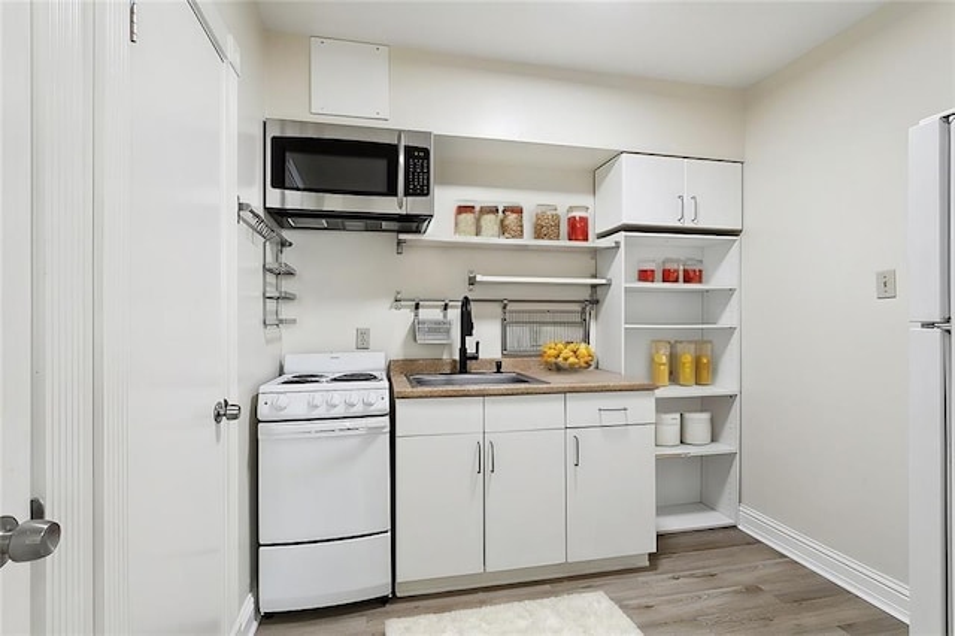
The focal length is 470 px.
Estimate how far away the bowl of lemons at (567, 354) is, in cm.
261.9
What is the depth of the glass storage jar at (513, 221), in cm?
263.7
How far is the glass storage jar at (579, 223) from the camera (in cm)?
277.1
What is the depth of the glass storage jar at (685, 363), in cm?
288.5
